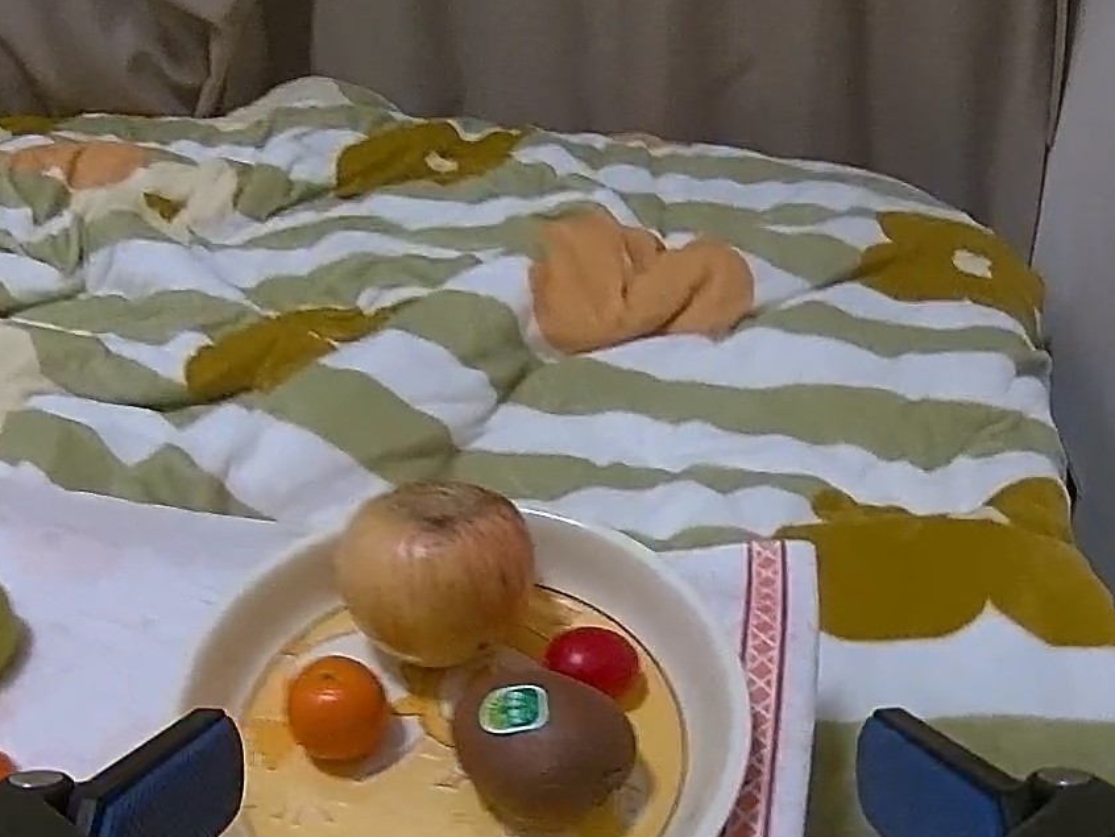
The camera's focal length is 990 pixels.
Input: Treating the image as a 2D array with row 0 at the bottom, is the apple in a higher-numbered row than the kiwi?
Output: yes
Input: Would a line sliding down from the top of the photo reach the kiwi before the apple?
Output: no
